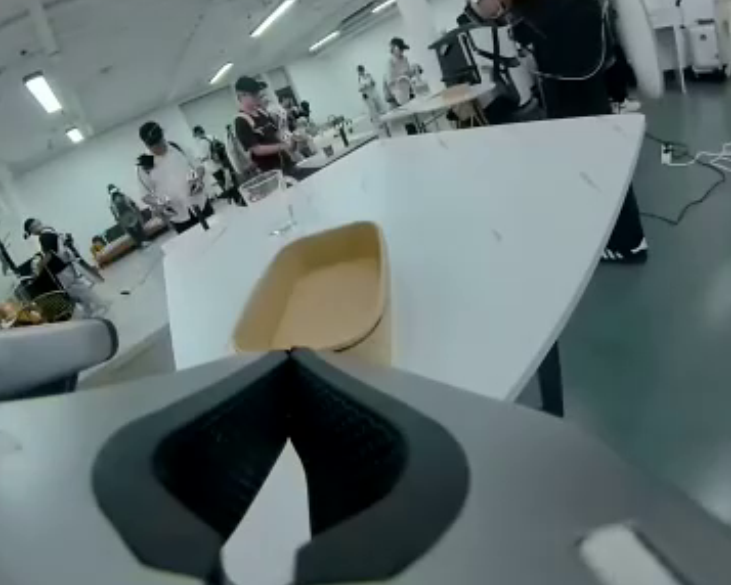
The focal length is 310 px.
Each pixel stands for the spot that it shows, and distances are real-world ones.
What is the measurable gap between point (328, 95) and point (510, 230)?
236.38 inches

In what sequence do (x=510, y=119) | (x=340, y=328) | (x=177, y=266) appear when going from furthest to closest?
(x=510, y=119) → (x=177, y=266) → (x=340, y=328)

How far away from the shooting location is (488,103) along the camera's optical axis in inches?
78.14

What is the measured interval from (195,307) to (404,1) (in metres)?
3.706

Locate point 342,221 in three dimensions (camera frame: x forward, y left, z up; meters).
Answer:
(0.470, 0.033, 0.108)

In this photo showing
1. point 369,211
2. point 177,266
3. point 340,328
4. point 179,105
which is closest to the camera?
point 340,328

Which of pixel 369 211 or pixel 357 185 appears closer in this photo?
pixel 369 211

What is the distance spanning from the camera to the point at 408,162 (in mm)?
598

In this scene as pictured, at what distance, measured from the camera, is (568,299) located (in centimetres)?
22.2

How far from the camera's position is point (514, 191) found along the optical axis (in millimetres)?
364

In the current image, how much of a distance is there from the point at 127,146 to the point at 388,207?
5.231 m

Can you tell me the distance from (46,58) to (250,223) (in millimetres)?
3596

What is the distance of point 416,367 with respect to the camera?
0.743ft

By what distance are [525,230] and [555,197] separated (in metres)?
0.071

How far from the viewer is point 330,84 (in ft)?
16.140

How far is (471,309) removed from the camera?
0.251 m

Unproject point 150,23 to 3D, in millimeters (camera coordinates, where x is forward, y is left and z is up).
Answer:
(2004, 2302, 2891)

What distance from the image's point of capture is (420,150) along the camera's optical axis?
0.633 meters

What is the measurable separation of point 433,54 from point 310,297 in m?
3.428

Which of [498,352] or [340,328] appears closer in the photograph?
[498,352]

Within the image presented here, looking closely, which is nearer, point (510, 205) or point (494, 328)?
point (494, 328)

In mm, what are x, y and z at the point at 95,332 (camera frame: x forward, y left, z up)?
(116, 124, -27)

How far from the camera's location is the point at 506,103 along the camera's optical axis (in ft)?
6.495
